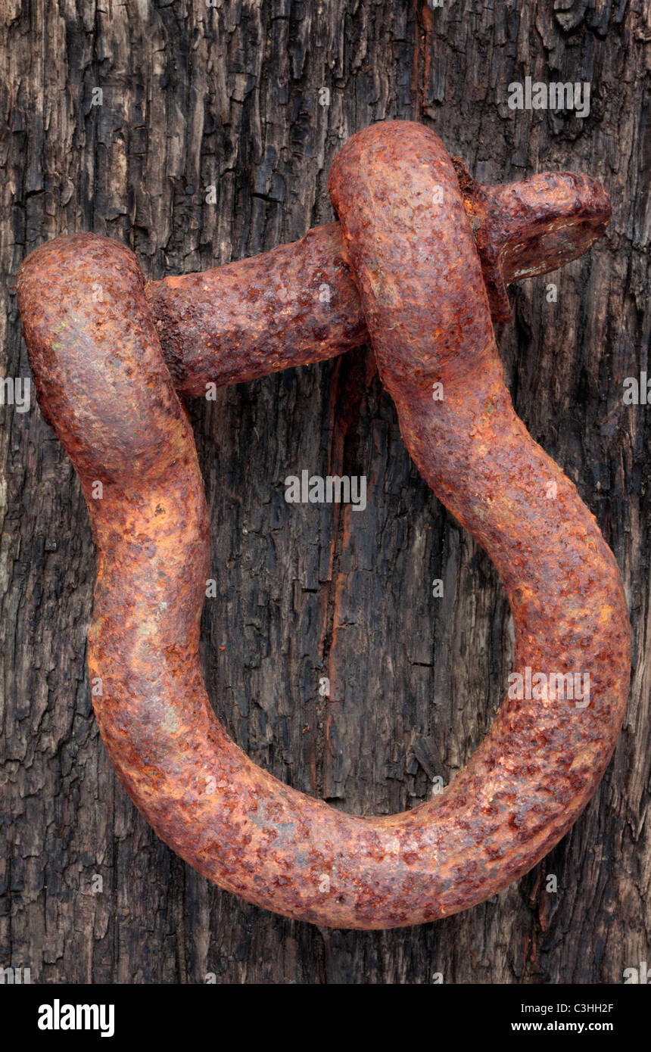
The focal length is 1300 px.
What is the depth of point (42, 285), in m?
0.192
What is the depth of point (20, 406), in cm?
22.8
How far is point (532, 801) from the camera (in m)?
0.204
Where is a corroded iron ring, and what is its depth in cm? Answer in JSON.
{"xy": [453, 456], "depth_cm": 20.2}
